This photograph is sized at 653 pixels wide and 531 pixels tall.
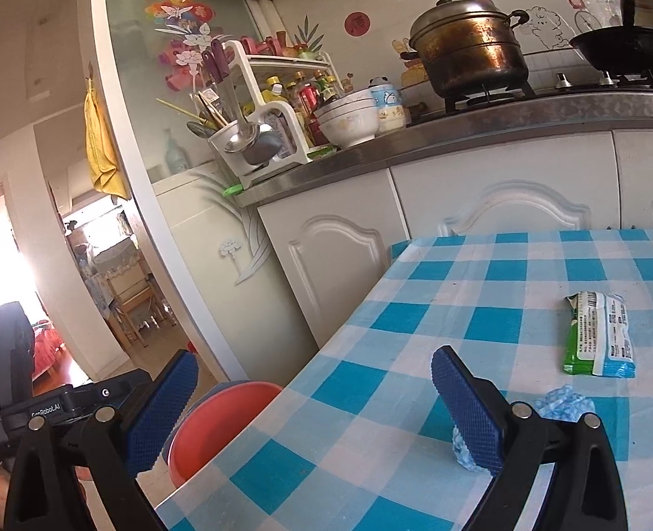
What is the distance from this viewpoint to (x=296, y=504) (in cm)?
15.2

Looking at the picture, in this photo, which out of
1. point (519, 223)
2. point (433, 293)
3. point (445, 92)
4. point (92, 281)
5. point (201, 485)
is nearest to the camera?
point (201, 485)

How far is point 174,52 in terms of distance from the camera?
61.3 cm

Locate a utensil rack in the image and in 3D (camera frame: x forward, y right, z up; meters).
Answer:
[292, 118], at (0.548, -0.070, 0.307)

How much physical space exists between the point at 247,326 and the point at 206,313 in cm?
15.9

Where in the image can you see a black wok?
(616, 47)

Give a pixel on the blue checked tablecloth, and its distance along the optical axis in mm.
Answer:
[409, 382], 234 mm

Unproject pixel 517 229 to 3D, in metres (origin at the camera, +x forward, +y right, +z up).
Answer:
(0.403, 0.317, 0.060)

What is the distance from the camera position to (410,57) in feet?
1.980

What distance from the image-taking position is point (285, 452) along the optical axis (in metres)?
0.203

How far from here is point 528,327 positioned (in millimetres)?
227

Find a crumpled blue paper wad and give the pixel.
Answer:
[555, 405]

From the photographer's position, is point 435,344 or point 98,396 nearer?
point 98,396

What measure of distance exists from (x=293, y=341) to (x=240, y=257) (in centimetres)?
33.5

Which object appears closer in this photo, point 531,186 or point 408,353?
point 408,353

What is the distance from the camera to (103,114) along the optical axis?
20.28 inches

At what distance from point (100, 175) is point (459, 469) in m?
0.918

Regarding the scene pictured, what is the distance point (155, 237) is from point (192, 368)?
0.622m

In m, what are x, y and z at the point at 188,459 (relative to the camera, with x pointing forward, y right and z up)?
(0.334, -0.211, -0.299)

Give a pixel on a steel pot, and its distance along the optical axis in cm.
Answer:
(470, 52), 40.5 cm

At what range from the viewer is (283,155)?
0.627 meters

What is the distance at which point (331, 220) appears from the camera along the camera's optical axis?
633 millimetres
